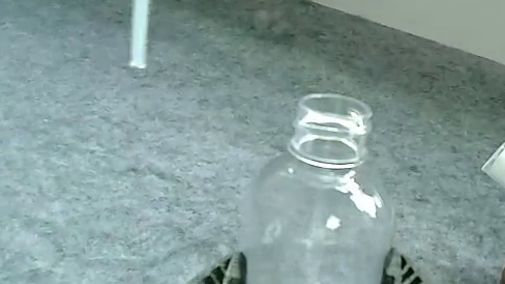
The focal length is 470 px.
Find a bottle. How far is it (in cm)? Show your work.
Location: (317, 217)
Opposite edges: (245, 255), (382, 268)
Size in the image = sqrt((382 - 245)^2 + (268 - 255)^2) = 138 px
Physical size: about 3.8 cm
Depth = focal length * physical size / size in the image = 470 * 3.8 / 138 = 12.9 cm
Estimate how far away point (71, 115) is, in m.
0.31
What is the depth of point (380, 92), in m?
0.37
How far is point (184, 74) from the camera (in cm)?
36.1
